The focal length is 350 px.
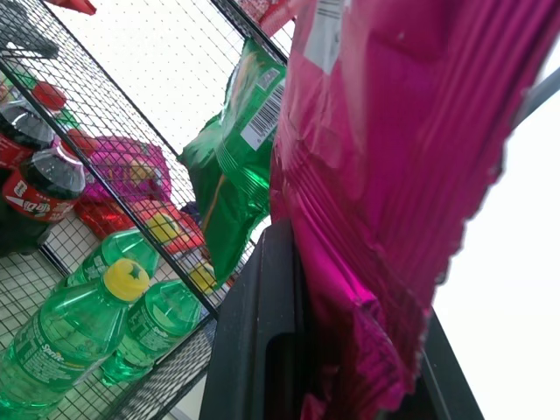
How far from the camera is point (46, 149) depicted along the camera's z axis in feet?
1.101

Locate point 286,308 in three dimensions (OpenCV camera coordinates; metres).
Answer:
(0.002, 0.018, 0.061)

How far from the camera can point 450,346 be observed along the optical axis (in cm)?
6.4

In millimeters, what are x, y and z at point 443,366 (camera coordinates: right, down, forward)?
(30, 28, 61)

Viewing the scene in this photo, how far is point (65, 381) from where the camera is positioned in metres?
0.244

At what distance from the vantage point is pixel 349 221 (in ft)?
0.200

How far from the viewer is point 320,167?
6.7 cm

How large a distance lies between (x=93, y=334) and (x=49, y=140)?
0.770ft

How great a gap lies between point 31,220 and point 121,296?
0.569ft

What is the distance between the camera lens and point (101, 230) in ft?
1.621

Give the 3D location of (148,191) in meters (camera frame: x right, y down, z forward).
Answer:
(-0.198, -0.026, 0.532)

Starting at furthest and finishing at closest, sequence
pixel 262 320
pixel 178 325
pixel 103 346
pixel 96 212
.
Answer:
pixel 96 212 → pixel 178 325 → pixel 103 346 → pixel 262 320

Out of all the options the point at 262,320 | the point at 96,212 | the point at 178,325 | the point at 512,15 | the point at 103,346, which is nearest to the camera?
the point at 512,15

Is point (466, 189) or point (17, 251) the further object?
point (17, 251)

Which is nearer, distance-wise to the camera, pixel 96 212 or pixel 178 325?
pixel 178 325

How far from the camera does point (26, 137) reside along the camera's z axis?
0.341 metres

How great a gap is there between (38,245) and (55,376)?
0.194 meters

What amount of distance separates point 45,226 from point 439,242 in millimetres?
399

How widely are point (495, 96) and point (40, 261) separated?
18.41 inches

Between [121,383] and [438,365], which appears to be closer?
[438,365]

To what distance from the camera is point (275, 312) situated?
0.061 meters

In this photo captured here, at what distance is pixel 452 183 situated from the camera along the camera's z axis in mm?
50
